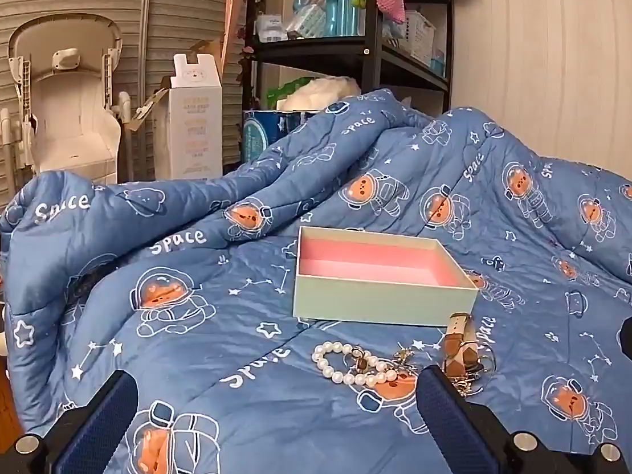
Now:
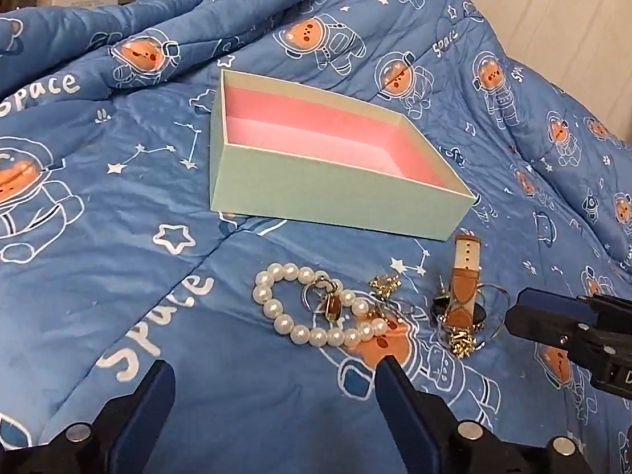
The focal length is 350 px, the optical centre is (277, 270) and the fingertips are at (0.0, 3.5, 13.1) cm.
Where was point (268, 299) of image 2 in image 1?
[319, 359]
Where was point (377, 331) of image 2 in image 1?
[389, 378]
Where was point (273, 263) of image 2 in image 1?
[326, 342]
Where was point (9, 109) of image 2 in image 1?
[160, 250]
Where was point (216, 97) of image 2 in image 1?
[297, 246]
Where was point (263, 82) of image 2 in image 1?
[332, 233]
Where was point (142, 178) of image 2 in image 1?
[251, 298]
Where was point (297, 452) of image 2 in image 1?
[322, 429]
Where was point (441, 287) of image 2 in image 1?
[444, 352]
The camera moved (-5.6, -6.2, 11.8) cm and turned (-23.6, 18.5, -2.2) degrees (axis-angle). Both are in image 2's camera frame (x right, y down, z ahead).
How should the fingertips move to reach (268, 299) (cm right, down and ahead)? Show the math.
Match in image 1: (319, 359)
Lens distortion: small
With the camera's turn undone = (319, 359) rotated by (23.6, -18.5, 2.2) degrees = (203, 211)
Parallax in y = 211 - 299 = -88 px
Pixels from centre = 211 - 270 = -59 px
Depth = (focal length × move down - pixels from centre × move ahead) / parallax = (350 × (-6.2) - (-59) × 11.8) / (-88) = (-2170 - (-696.2)) / (-88) = -1473.8 / (-88) = 16.7 cm
Right of the camera = (x - centre x) × depth / focal length = (268 - 277) × 16.7 / 350 = -0.4 cm
Down from the camera = (y - centre y) × depth / focal length = (299 - 270) × 16.7 / 350 = 1.4 cm
Offset = (right, down, depth) - fingertips = (-0.4, 1.4, 16.7) - (0.0, 3.5, 13.1) = (-0.4, -2.1, 3.6) cm
Would closing now pinch that exact spot? no
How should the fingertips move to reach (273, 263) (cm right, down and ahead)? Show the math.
Match in image 1: (326, 342)
Lens distortion: small
With the camera's turn undone = (326, 342) rotated by (23.6, -18.5, 2.2) degrees = (210, 194)
Parallax in y = 194 - 263 = -69 px
Pixels from centre = 194 - 270 = -76 px
Depth = (focal length × move down - pixels from centre × move ahead) / parallax = (350 × (-6.2) - (-76) × 11.8) / (-69) = (-2170 - (-896.8)) / (-69) = -1273.2 / (-69) = 18.5 cm
Right of the camera = (x - centre x) × depth / focal length = (273 - 277) × 18.5 / 350 = -0.2 cm
Down from the camera = (y - centre y) × depth / focal length = (263 - 270) × 18.5 / 350 = -0.4 cm
Offset = (right, down, depth) - fingertips = (-0.2, -0.4, 18.5) - (0.0, 3.5, 13.1) = (-0.2, -3.9, 5.4) cm
Would closing now pinch that exact spot? no
